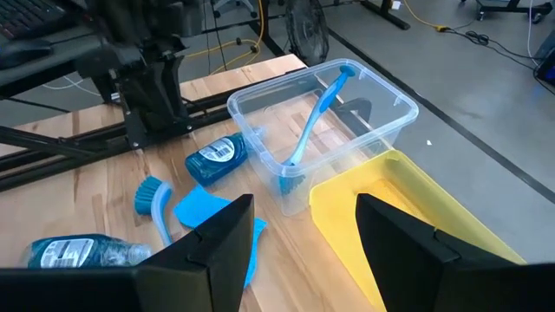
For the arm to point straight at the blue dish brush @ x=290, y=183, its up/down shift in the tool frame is 109 mm down.
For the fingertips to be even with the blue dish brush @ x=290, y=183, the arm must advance 239 mm.
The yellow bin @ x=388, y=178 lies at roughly 498 mm from the camera.
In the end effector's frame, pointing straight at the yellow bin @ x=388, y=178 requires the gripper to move down.
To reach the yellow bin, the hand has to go right.
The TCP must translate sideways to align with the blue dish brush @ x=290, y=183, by 2 mm to the left.
